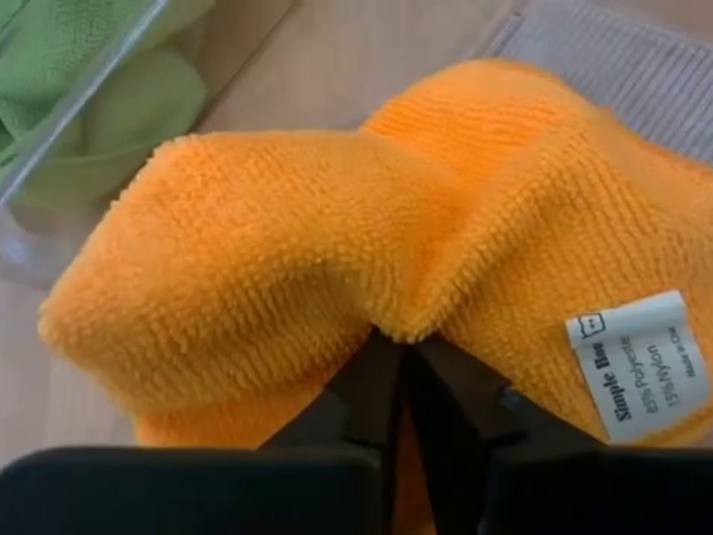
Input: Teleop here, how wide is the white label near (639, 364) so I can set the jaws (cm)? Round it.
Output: 2 cm
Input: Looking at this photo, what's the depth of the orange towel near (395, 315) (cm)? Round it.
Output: 9 cm
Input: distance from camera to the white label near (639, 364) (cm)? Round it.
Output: 9 cm
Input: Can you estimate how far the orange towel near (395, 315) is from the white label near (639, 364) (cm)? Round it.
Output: 5 cm
